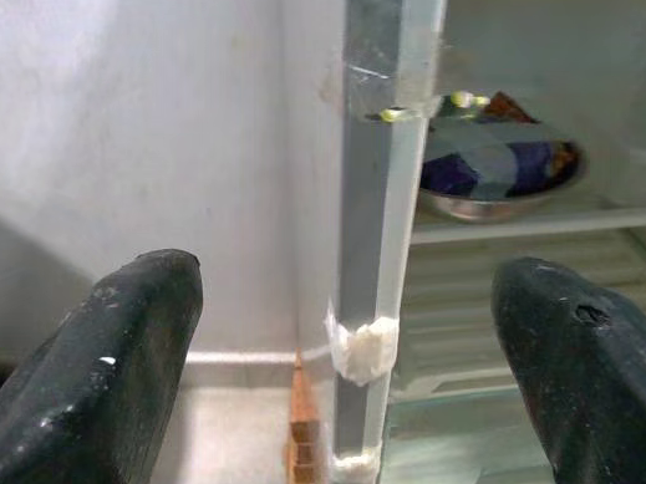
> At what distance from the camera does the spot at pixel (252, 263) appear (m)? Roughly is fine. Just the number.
0.81
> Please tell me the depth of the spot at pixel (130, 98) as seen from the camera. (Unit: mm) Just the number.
631
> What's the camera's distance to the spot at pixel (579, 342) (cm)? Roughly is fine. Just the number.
7
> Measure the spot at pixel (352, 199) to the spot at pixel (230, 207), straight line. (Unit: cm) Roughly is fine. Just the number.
56
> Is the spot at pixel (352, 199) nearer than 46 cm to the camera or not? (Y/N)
Y
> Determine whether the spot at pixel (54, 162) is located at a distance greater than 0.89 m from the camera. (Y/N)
N
